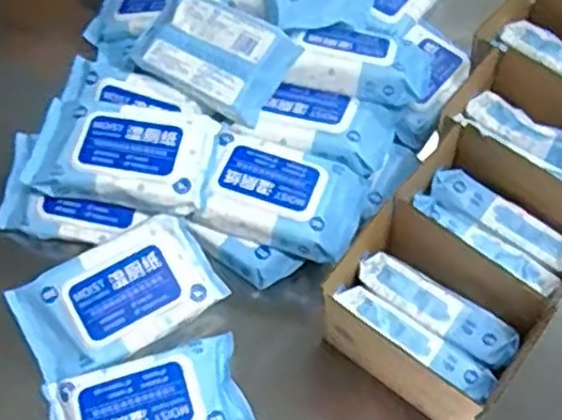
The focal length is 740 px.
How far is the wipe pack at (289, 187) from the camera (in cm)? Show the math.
Opposite edges: (208, 177), (359, 225)
Physical size ~ 16.3 cm
Apparent size = sqrt((359 - 208)**2 + (225 - 177)**2) = 158 px
Distance = focal length * physical size / apparent size = 740 * 16.3 / 158 = 76.3 cm
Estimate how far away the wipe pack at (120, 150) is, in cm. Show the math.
Opposite edges: (36, 140), (208, 168)
Physical size ~ 17.6 cm
Apparent size = sqrt((208 - 36)**2 + (168 - 140)**2) = 174 px
Distance = focal length * physical size / apparent size = 740 * 17.6 / 174 = 74.9 cm
